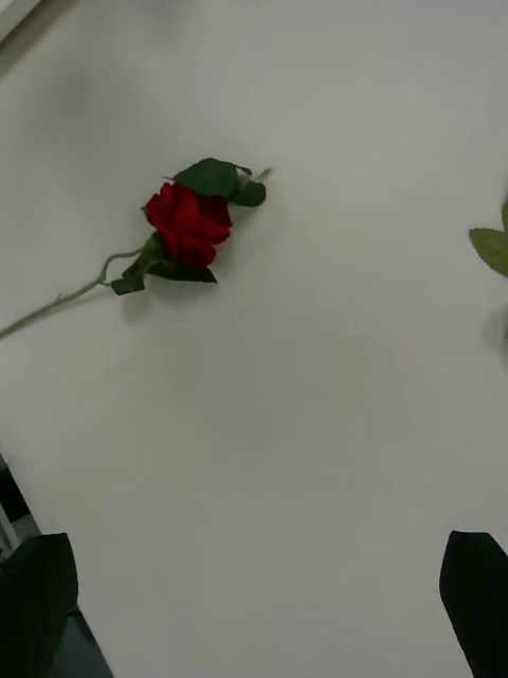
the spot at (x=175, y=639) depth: 37.0 centimetres
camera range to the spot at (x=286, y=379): 37.7 centimetres
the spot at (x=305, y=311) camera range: 38.1 centimetres
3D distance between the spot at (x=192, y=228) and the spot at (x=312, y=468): 23.4 centimetres
